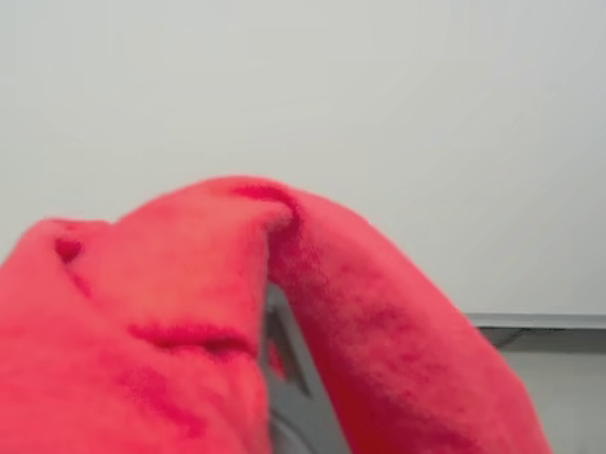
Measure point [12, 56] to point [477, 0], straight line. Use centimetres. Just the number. 48.1
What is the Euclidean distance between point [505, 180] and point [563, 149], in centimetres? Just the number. 5.9
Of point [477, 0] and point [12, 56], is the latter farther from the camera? Yep.
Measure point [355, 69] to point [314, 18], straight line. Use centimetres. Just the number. 6.1
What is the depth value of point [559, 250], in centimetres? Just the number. 68.3
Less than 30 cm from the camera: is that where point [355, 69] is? Nope.
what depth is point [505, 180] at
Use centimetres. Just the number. 64.9
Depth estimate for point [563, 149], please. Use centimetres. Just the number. 62.3
